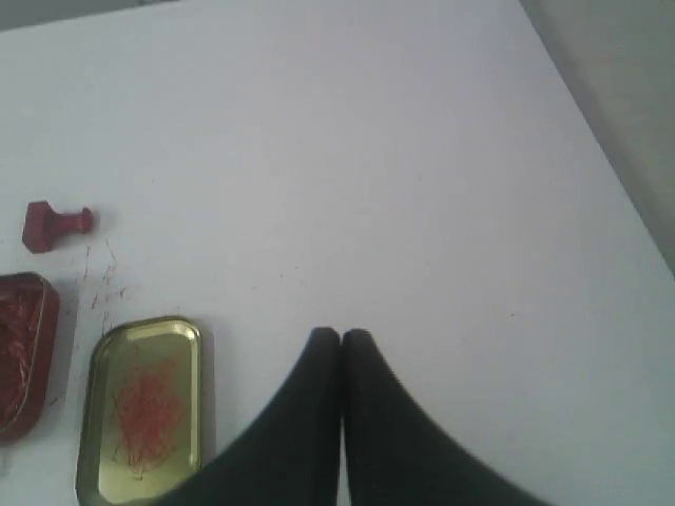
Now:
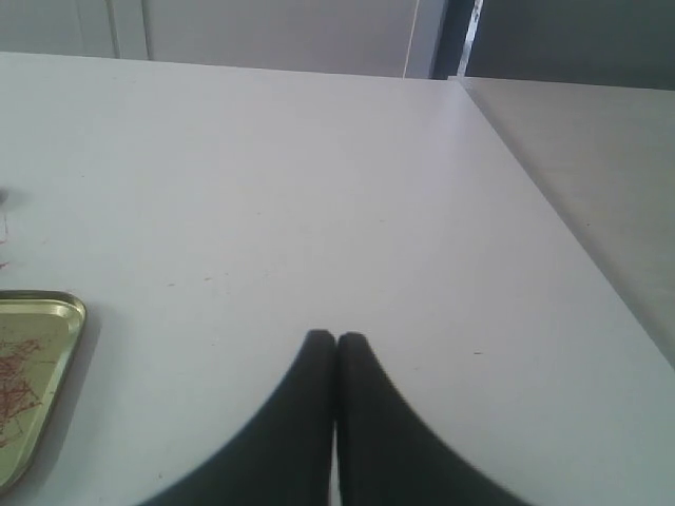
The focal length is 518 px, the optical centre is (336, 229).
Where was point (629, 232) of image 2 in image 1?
[672, 144]
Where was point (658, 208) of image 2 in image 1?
out of view
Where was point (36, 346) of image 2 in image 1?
[171, 363]
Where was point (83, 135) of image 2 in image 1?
[138, 129]
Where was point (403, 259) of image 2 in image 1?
[448, 225]
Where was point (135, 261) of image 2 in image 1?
[221, 268]
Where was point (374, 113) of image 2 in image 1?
[404, 31]
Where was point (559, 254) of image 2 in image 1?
[598, 191]
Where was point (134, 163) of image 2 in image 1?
[191, 156]
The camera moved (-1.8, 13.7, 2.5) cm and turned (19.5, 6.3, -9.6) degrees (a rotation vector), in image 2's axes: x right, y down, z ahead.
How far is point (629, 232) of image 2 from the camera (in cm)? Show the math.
Match in image 1: (672, 144)
Lens distortion: small
Without the rotation = (672, 144) rotated by (-19.5, -6.3, 9.6) degrees = (596, 372)
Parallax in y = 372 − 232 = 140 px
Pixels from centre = 372 − 229 = 143 px
Depth = (focal length × move down − pixels from centre × move ahead) ÷ parallax = (518 × 13.7 − 143 × 2.5) ÷ 140 = (7096.6 − 357.5) ÷ 140 = 6739.1 ÷ 140 = 48.1 cm
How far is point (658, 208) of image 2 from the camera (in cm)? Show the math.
Match in image 1: out of view, so can't triangulate
Estimated depth ≈ 51.7 cm
